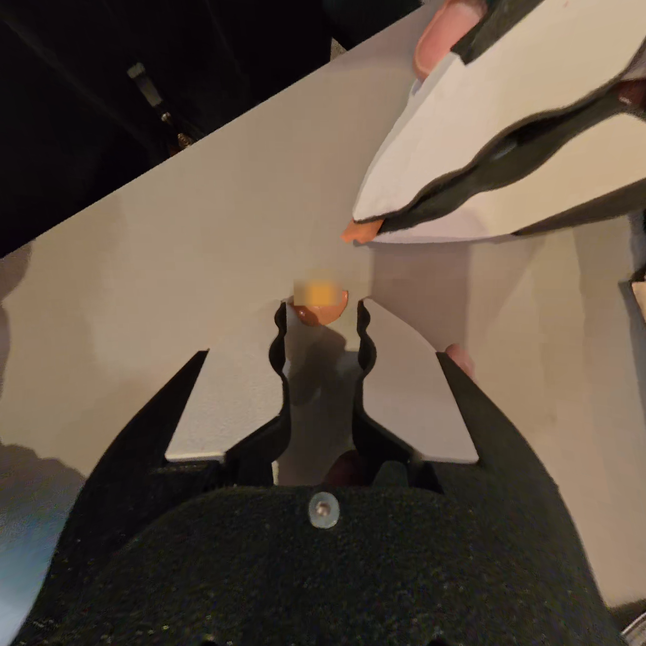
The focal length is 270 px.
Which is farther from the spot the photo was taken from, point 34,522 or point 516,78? Point 34,522
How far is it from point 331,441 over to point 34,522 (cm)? About 19.1 cm
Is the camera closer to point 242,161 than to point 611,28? No
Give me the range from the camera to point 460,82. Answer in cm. About 7.3 cm
